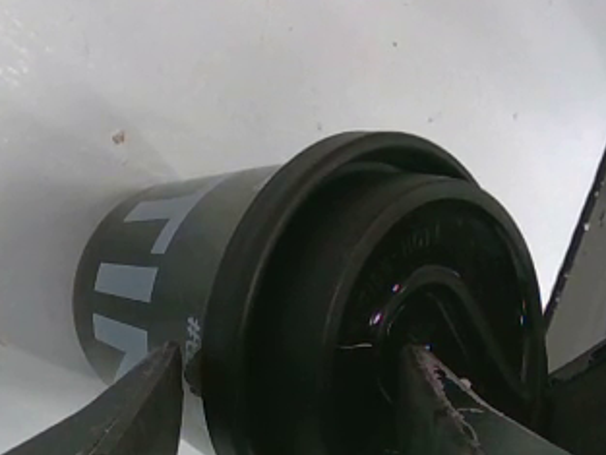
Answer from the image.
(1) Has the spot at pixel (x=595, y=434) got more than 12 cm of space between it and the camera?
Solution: yes
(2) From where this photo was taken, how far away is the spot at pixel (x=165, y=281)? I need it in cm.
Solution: about 15.8 cm
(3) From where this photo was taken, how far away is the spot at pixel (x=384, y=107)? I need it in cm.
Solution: about 29.4 cm
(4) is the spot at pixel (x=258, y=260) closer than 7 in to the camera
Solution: yes
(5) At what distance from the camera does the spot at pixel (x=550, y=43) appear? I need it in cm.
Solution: about 37.5 cm
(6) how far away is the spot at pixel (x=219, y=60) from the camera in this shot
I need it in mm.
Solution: about 240 mm
